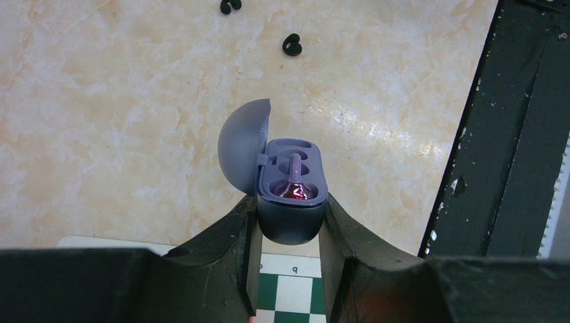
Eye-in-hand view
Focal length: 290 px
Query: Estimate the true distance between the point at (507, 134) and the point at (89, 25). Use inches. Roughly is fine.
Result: 20 in
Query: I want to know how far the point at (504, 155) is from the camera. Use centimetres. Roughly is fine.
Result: 33 cm
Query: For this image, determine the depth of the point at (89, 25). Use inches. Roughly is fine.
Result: 14 in
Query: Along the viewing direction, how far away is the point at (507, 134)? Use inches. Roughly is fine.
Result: 13 in
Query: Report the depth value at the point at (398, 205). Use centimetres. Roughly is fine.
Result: 33 cm
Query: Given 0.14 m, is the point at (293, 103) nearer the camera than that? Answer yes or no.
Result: no
